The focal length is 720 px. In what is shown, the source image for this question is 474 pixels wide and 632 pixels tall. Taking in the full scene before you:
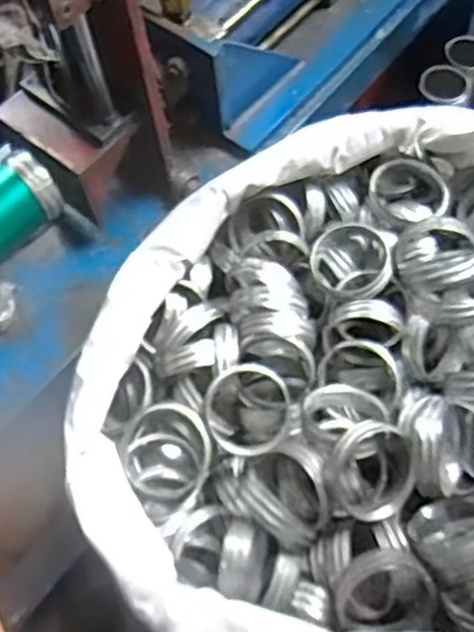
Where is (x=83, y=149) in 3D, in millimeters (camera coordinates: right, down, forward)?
(-110, -121, 506)

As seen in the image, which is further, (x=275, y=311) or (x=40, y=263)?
(x=40, y=263)

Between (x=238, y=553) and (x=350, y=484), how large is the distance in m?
0.083

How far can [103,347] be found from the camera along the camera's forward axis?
49.3cm

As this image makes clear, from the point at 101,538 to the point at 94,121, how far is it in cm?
27.6

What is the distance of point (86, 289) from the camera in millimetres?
564

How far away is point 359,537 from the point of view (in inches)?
18.51

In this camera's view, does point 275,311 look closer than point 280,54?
Yes

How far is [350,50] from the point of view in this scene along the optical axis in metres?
0.647

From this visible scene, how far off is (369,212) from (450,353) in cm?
11.8

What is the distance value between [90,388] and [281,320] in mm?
136

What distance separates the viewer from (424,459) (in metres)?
0.444

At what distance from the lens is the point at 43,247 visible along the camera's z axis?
58.5 centimetres

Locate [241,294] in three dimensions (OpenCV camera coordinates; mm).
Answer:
(3, -17, 512)

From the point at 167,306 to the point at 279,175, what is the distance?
0.417 ft

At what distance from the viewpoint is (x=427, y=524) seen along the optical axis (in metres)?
0.483

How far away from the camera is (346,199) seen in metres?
0.546

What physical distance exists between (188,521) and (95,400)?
0.098 metres

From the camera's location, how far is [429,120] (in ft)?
1.685

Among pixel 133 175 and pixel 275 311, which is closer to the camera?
pixel 275 311

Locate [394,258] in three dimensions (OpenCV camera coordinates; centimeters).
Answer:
(11.3, -4.3, 51.1)
